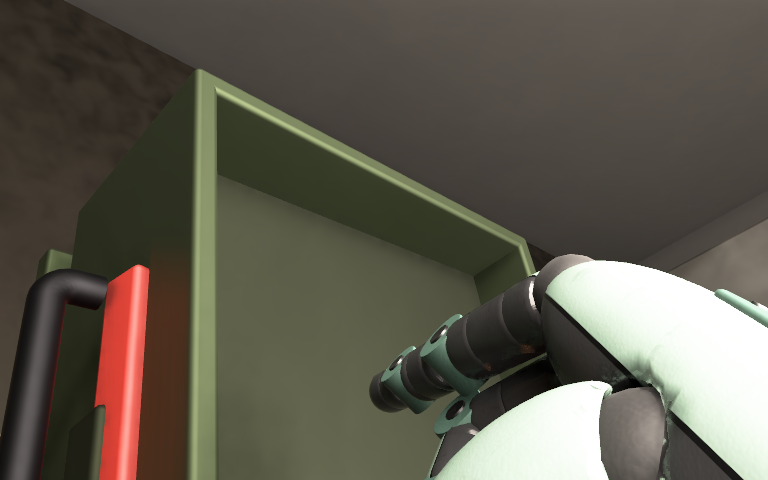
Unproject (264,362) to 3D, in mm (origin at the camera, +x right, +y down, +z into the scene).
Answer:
(-39, 40, 220)

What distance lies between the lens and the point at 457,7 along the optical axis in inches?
62.68

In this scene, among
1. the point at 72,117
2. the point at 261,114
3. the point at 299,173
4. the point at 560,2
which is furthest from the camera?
the point at 560,2

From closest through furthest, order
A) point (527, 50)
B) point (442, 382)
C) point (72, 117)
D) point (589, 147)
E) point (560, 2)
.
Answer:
1. point (442, 382)
2. point (72, 117)
3. point (560, 2)
4. point (527, 50)
5. point (589, 147)

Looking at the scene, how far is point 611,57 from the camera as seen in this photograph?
1790 mm

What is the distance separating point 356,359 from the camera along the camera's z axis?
0.25 meters

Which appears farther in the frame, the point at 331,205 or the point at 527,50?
the point at 527,50

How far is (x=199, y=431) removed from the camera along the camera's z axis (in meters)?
0.15

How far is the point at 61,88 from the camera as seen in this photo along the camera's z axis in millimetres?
1300

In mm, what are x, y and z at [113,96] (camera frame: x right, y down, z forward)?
(-552, -293, 1385)

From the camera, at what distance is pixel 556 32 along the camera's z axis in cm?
169.5

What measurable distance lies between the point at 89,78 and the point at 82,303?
132.6 cm

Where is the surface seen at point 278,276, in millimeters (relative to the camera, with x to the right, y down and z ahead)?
(-38, 13, 245)

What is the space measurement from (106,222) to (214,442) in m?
0.12

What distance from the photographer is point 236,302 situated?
0.23 m

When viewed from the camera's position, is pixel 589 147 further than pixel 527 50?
Yes

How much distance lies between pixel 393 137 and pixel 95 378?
5.734 ft

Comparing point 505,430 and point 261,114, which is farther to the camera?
point 261,114

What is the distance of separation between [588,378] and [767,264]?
0.26 m

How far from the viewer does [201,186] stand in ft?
0.63

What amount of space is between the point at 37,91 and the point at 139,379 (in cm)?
126.4

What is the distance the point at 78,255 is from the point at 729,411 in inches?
9.25

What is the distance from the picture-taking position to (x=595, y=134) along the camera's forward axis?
2029mm
